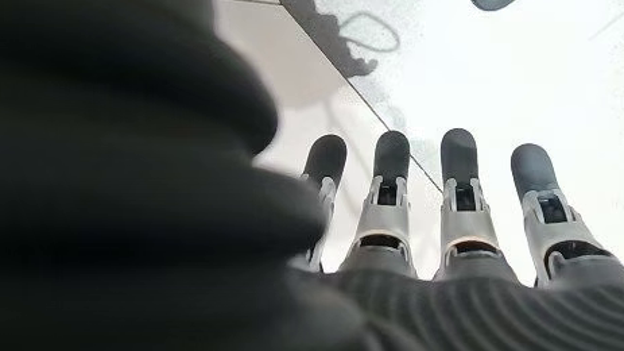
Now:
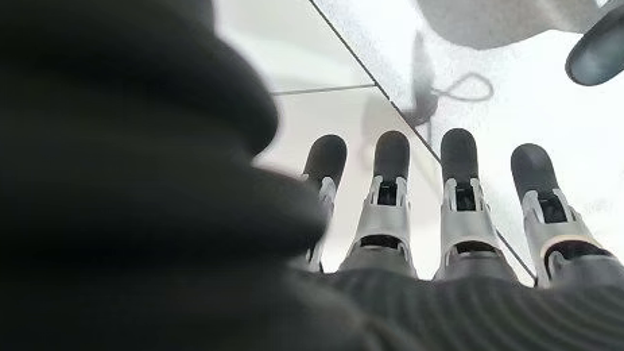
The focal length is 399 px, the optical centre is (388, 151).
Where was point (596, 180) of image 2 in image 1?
[496, 100]
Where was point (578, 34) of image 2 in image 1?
out of view
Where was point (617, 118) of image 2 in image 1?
[515, 41]
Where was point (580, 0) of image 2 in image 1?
out of view
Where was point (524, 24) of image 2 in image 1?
out of view
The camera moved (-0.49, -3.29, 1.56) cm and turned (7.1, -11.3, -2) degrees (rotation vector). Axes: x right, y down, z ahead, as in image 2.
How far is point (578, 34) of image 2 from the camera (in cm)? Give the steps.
Same point in image 1: out of view, so can't triangulate
Depth ≈ 47.7 cm
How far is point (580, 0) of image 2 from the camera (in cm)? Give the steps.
Same point in image 1: out of view, so can't triangulate
Depth ≈ 47.0 cm
